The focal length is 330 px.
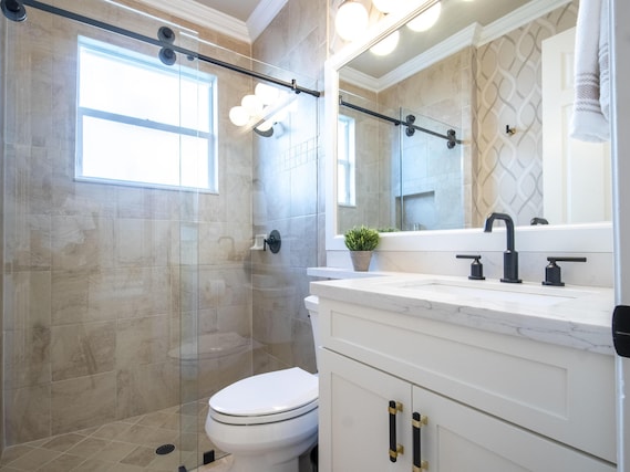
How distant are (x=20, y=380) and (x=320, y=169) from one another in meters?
2.00

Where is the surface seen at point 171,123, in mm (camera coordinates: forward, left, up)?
(2189, 981, 768)

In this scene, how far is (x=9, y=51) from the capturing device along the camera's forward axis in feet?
5.51

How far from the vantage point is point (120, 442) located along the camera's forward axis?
5.67ft

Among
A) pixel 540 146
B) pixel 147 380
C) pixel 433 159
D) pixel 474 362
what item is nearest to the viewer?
pixel 474 362

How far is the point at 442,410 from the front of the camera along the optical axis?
66 cm

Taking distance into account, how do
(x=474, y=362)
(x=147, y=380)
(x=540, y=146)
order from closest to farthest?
(x=474, y=362) < (x=540, y=146) < (x=147, y=380)

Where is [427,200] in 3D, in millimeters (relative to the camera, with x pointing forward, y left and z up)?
(1378, -473, 149)

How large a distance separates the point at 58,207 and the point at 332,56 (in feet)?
5.83

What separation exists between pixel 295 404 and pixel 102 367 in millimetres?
1417

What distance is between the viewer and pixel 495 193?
1.17 meters

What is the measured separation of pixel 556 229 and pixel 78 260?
2.30 m

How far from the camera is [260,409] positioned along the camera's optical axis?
1147 mm

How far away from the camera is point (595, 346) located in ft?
1.54

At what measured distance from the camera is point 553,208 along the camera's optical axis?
1015 mm

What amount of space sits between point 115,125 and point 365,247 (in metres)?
1.76

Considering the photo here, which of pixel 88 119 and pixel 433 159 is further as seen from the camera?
pixel 88 119

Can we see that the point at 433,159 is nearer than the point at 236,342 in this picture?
Yes

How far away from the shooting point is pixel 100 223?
1.94m

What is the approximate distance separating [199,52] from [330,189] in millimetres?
1158

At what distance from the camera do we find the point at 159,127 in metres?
2.16

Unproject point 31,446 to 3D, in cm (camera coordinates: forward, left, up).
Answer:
(167, 149, -110)
